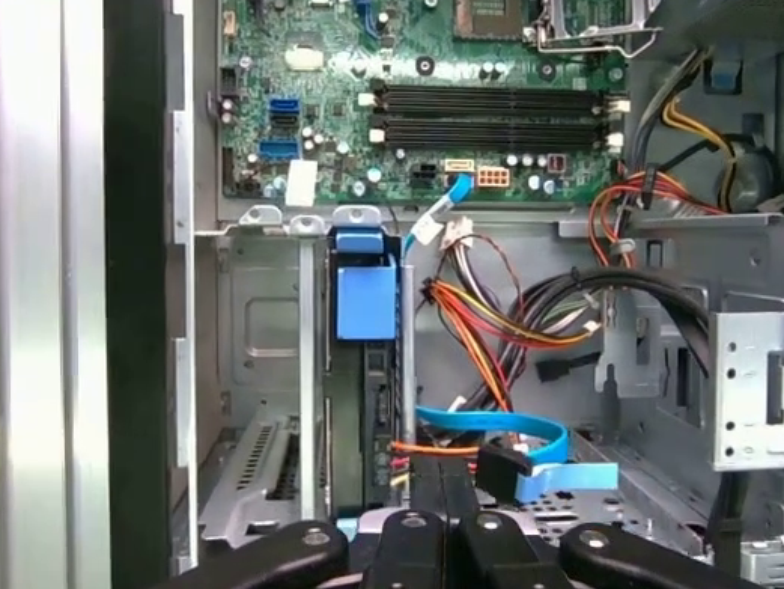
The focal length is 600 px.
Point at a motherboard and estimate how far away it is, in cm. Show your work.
Pixel: (414, 27)
Endpoints: (221, 44), (608, 44)
Size in the image = 608 - 221 = 387 px
True size ~ 23.0 cm
Distance from the camera = focal length * true size / size in the image = 600 * 23.0 / 387 = 35.7 cm
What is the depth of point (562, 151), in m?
0.364
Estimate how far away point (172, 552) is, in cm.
20.2
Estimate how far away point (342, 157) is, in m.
0.352
